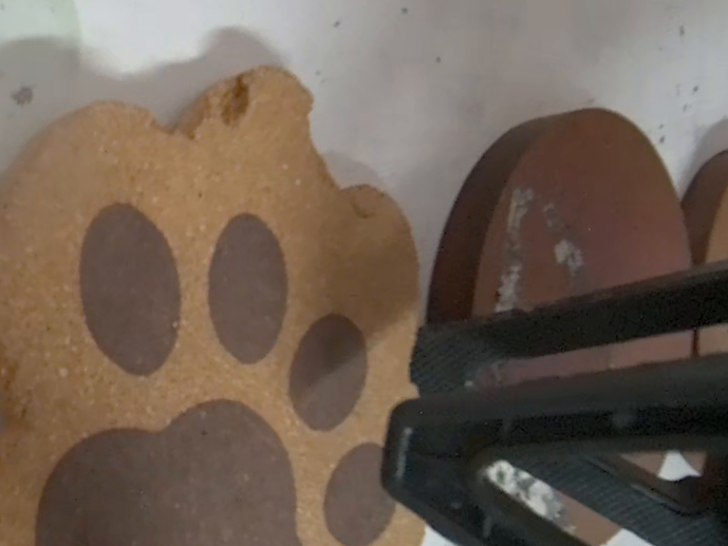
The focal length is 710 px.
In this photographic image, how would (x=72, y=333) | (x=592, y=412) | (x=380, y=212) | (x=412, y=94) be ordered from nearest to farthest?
(x=72, y=333)
(x=592, y=412)
(x=380, y=212)
(x=412, y=94)

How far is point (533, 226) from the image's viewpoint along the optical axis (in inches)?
7.66

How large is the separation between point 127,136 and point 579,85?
0.516 ft

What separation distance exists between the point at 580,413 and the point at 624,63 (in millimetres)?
160

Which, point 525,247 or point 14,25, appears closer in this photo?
point 14,25

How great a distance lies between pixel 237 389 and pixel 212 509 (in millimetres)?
20

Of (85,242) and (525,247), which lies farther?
(525,247)

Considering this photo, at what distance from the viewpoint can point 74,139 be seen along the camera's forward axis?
0.332 ft

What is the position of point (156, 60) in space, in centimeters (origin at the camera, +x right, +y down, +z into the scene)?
(-3.6, -3.6, 12.6)

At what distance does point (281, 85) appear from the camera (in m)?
0.138

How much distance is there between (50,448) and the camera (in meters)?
0.093

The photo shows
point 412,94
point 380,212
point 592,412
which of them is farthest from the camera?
point 412,94

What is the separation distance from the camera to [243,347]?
0.419 ft

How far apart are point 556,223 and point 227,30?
0.099m

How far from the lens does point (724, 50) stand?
1.003 ft

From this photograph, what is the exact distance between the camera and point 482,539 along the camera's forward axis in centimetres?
12.5

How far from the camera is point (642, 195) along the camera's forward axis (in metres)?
0.237

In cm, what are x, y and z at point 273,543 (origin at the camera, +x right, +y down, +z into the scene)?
(-1.6, 4.6, 13.1)

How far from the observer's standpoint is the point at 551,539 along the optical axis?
12.4 cm

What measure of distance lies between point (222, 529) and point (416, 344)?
65 mm

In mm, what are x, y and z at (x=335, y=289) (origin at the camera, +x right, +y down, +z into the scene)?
(-7, 3, 149)

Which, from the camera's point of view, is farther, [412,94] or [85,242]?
[412,94]

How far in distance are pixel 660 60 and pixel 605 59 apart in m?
0.034
